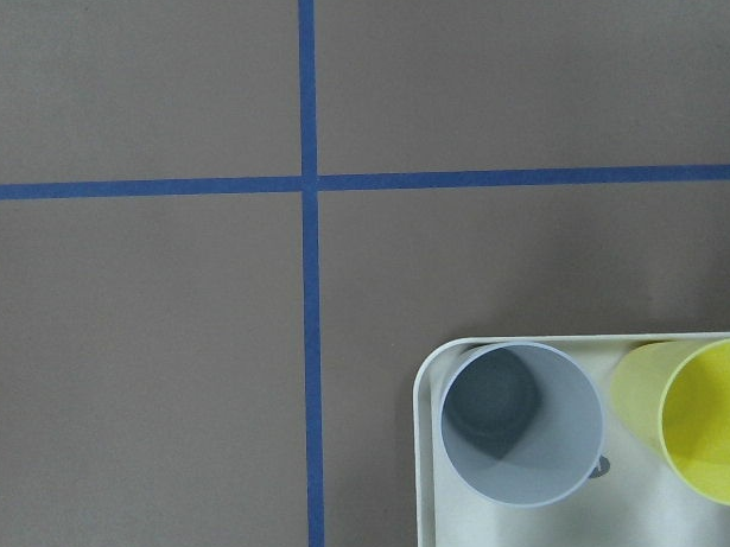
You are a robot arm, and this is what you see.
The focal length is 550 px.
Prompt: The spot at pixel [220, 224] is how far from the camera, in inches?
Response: about 13.8 inches

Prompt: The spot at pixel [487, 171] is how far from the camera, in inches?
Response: about 13.6 inches

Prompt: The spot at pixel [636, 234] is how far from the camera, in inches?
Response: about 13.4 inches

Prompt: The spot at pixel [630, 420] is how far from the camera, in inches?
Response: about 11.7 inches

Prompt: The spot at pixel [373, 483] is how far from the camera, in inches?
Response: about 13.3 inches

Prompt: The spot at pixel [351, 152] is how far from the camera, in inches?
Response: about 13.8 inches

